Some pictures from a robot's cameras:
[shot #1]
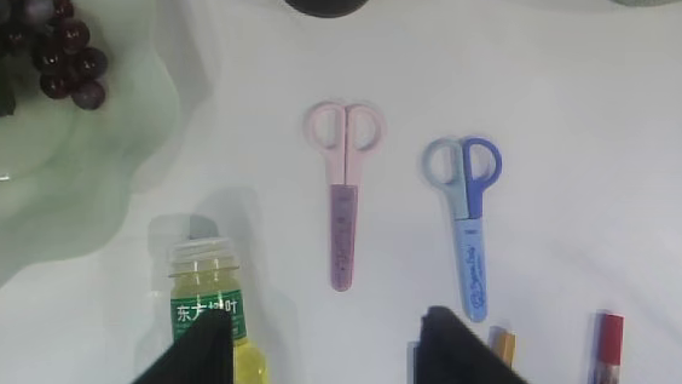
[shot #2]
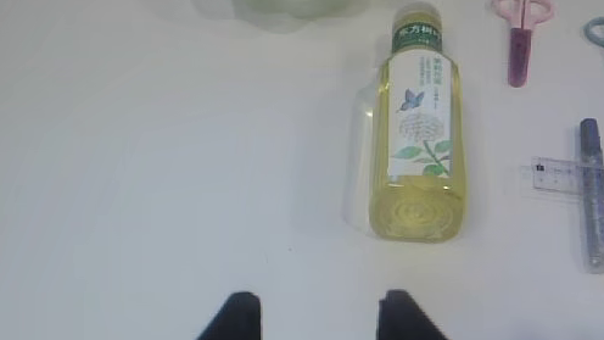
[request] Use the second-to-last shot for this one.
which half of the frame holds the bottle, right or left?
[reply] left
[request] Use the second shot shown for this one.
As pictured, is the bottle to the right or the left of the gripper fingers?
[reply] right
